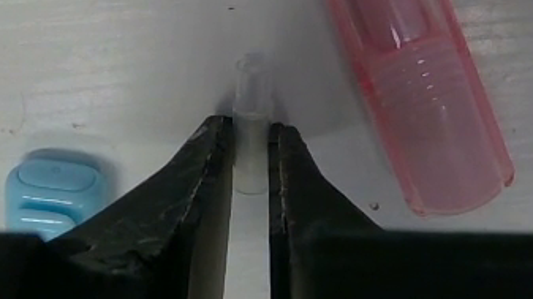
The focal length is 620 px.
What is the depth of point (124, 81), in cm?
14.4
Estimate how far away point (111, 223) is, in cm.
8.4
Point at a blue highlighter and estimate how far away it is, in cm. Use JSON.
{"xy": [51, 195], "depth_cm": 14.3}
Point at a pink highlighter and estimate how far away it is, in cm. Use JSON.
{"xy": [427, 103], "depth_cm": 13.5}
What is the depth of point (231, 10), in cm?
13.6
